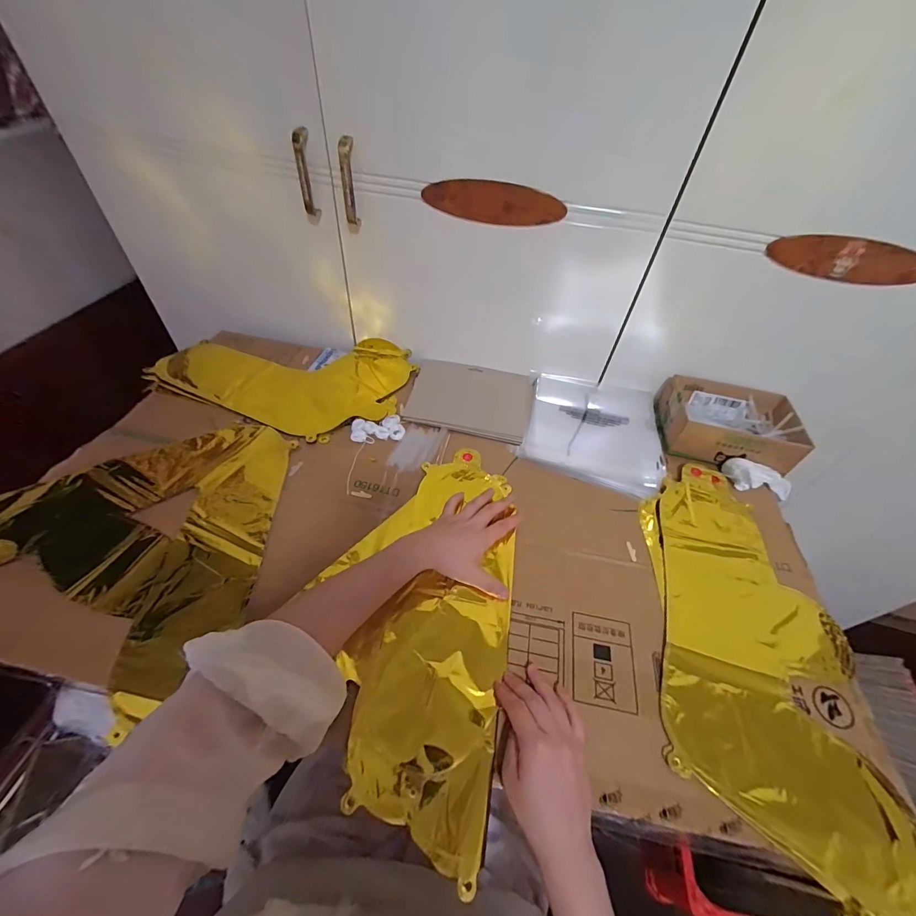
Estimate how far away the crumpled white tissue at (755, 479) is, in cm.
58.6
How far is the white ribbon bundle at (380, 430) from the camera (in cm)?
61.1
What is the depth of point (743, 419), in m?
0.596
